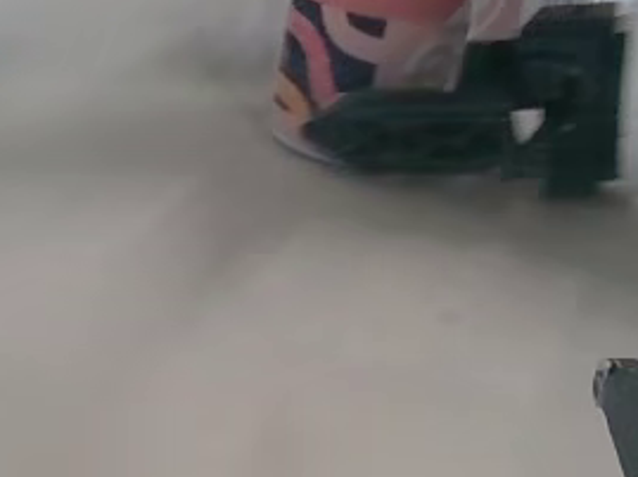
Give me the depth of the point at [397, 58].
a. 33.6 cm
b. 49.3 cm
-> a.
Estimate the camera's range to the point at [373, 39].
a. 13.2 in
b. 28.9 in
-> a.
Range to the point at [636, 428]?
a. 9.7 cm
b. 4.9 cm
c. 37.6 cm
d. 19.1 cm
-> a.
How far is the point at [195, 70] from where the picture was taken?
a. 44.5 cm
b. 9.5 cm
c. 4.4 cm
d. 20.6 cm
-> a.
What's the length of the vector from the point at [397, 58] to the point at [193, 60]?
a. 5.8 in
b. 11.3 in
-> a.
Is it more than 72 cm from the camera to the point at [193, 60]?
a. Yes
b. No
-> b.
